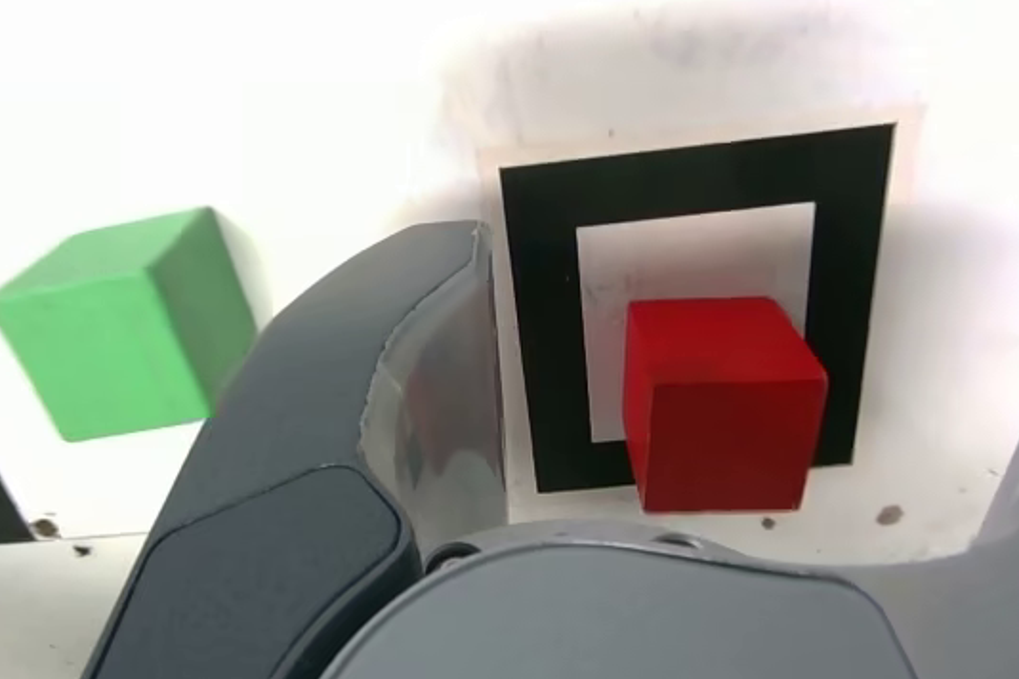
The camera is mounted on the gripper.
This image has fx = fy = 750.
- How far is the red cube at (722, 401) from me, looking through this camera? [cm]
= 16.7
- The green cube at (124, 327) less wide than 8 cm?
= Yes.
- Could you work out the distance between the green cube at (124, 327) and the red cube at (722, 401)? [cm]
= 13.4
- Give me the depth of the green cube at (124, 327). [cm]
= 16.3
